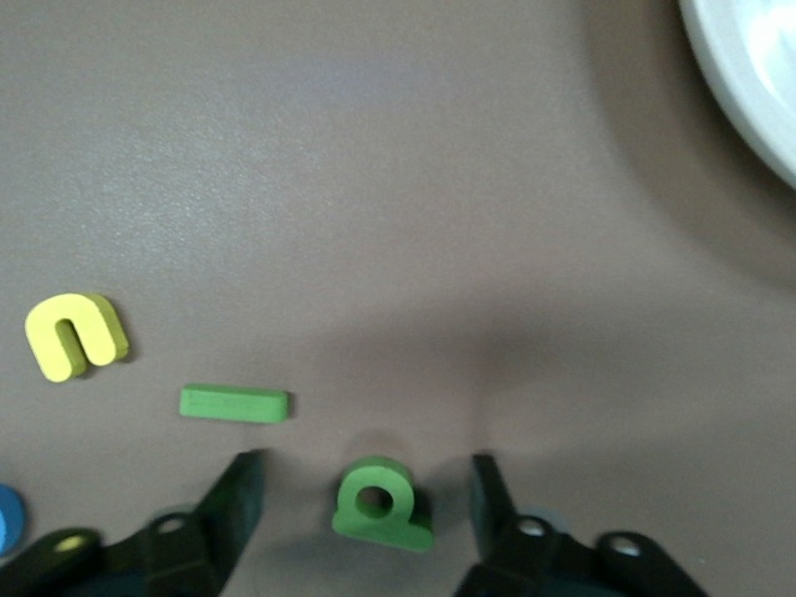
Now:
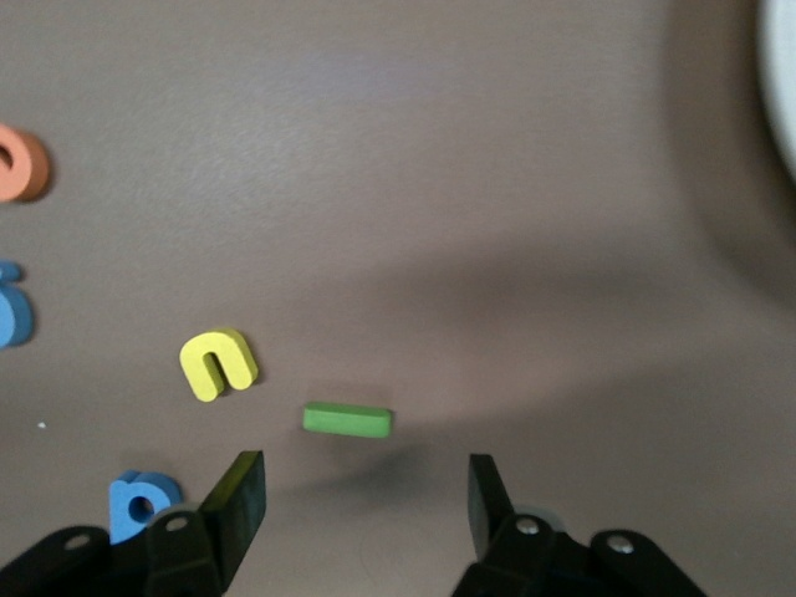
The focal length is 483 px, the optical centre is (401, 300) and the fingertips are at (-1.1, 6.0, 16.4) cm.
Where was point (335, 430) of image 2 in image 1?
[219, 415]
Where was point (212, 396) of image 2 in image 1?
[65, 374]
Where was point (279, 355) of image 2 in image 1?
[154, 325]
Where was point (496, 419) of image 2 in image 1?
[417, 402]
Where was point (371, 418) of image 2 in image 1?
[261, 397]
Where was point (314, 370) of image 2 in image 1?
[198, 346]
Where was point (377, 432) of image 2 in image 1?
[270, 416]
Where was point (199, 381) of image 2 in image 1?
[49, 355]
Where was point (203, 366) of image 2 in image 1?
[55, 336]
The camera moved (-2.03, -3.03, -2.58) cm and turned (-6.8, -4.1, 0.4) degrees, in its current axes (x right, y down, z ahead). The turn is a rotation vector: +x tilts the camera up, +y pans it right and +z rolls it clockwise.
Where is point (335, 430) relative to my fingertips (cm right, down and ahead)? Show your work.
Same point in image 1: (219, 415)
Lens distortion: small
Without the rotation = (219, 415) rotated by (6.8, 4.1, -0.4) degrees = (261, 355)
Disparity in y = 355 - 430 = -75 px
Pixels from centre = 355 - 300 = 55 px
Depth = (focal length * move down - pixels from centre * move ahead) / disparity = (483 * (-3.03) - 55 * (-2.58)) / (-75) = (-1463.49 - (-141.9)) / (-75) = -1321.59 / (-75) = 17.6 cm
Right of the camera = (x - centre x) * depth / focal length = (335 - 401) * 17.6 / 483 = -2.4 cm
Down from the camera = (y - centre y) * depth / focal length = (430 - 300) * 17.6 / 483 = 4.7 cm
Offset = (right, down, depth) - fingertips = (-2.4, 4.7, 17.6) - (-1.1, 6.0, 16.4) = (-1.3, -1.3, 1.2) cm
Between the fingers? maybe
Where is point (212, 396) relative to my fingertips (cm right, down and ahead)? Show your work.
Same point in image 1: (65, 374)
Lens distortion: small
Without the rotation = (65, 374) rotated by (6.8, 4.1, -0.4) degrees = (118, 316)
Disparity in x = 118 - 212 = -94 px
Pixels from centre = 118 - 401 = -283 px
Depth = (focal length * move right - pixels from centre * move ahead) / disparity = (483 * (-2.03) - (-283) * (-2.58)) / (-94) = (-980.49 - 730.14) / (-94) = -1710.63 / (-94) = 18.2 cm
Right of the camera = (x - centre x) * depth / focal length = (212 - 401) * 18.2 / 483 = -7.1 cm
Down from the camera = (y - centre y) * depth / focal length = (396 - 300) * 18.2 / 483 = 3.6 cm
Offset = (right, down, depth) - fingertips = (-7.1, 3.6, 18.2) - (-1.1, 6.0, 16.4) = (-6.0, -2.4, 1.8) cm
Between the fingers? no
